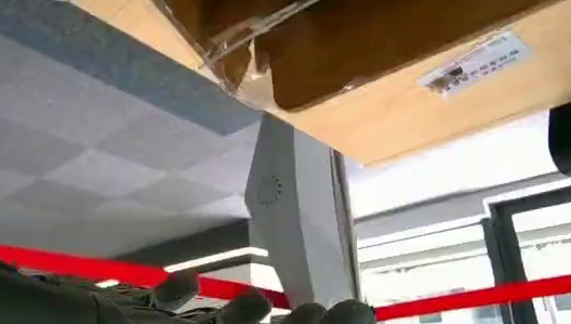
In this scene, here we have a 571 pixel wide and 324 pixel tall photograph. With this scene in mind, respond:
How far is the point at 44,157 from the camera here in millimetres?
2251

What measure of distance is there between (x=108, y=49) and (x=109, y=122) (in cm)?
51.7

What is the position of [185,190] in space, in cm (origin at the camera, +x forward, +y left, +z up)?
(284.3, 62.1, -17.5)

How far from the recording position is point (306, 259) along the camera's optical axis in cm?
125.1

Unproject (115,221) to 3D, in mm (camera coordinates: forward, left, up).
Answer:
(3323, 1255, -437)

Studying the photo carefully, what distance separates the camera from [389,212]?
11.940ft

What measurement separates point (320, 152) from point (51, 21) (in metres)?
0.936

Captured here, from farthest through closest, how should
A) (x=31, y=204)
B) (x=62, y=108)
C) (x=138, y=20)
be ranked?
1. (x=31, y=204)
2. (x=62, y=108)
3. (x=138, y=20)

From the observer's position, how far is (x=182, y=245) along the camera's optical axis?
3.862 m

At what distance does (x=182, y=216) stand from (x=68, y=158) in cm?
117.4

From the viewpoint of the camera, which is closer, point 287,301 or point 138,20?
point 138,20

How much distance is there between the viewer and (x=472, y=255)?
147.95 inches

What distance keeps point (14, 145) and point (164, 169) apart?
0.755 meters

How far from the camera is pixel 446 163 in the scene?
2.819 m

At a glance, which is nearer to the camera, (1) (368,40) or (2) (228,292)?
(1) (368,40)

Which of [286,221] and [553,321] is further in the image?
[553,321]

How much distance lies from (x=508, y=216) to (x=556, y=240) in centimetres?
38.6

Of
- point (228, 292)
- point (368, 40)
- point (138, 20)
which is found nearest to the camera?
point (368, 40)

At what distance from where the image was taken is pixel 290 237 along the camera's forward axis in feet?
4.268

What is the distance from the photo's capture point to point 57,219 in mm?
3176

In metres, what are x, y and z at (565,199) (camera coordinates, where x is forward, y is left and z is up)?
(3.156, -1.800, -0.252)

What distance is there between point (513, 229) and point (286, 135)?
104.42 inches

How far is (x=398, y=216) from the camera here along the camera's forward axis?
3588 millimetres
